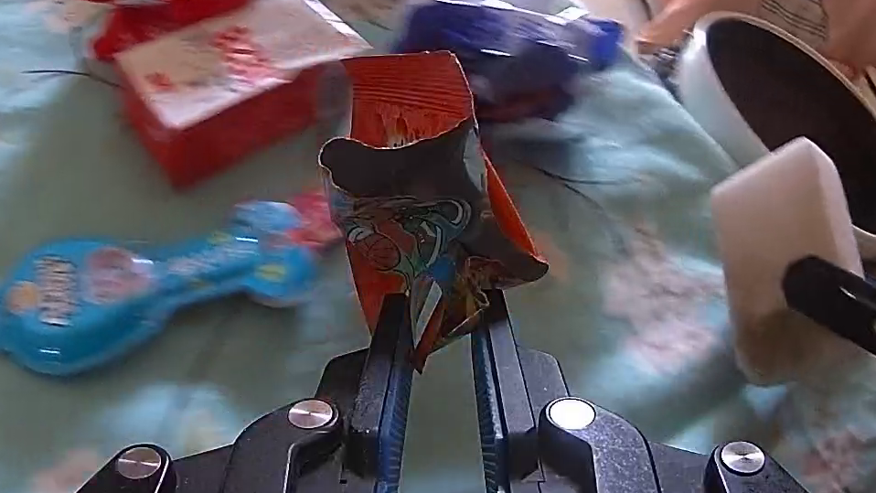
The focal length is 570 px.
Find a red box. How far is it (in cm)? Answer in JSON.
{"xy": [225, 94], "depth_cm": 17.9}
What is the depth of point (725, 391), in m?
0.180
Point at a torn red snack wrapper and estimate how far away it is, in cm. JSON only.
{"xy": [412, 187], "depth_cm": 10.5}
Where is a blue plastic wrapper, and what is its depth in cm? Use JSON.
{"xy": [517, 48], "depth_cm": 19.0}
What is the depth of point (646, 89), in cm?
28.3
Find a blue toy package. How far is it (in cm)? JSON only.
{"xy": [143, 285], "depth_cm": 14.2}
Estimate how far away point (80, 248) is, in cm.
14.3
